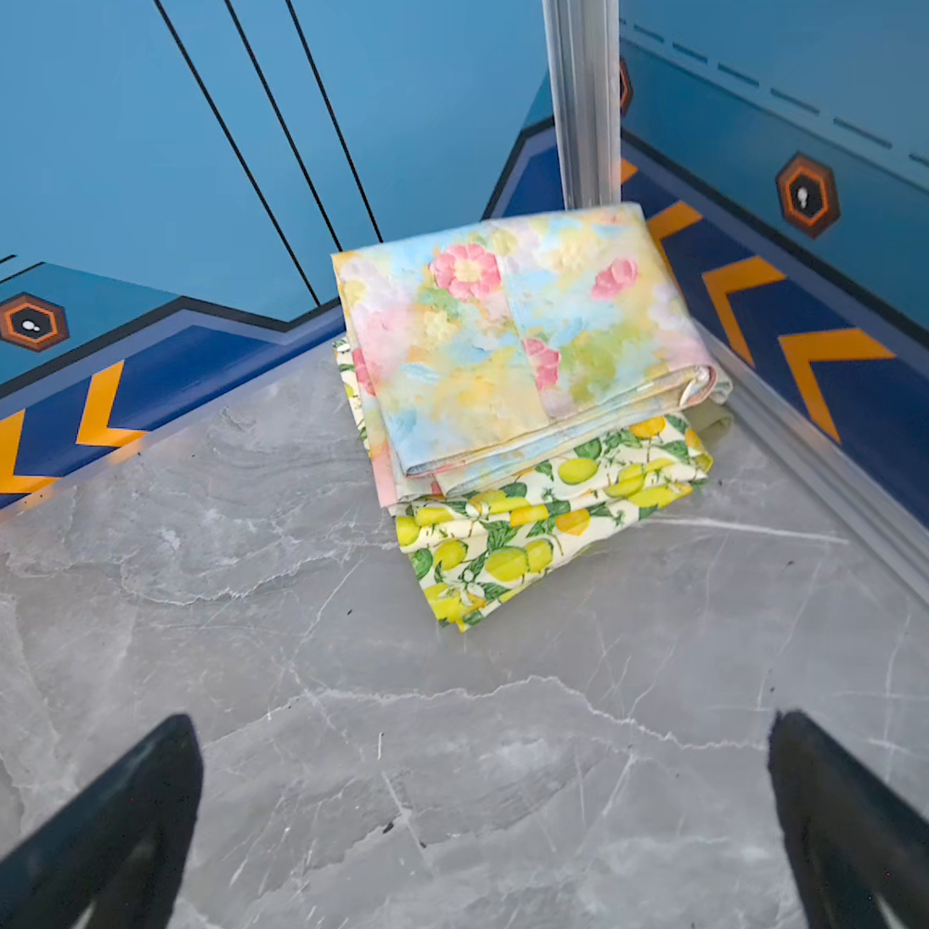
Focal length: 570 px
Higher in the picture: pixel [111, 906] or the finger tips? In the picture, the finger tips appear higher than pixel [111, 906].
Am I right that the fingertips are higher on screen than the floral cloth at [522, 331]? No.
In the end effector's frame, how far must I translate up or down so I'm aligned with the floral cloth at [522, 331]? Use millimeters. You'd move 32 millimeters down.
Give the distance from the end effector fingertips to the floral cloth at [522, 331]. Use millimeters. 302 millimeters, roughly.
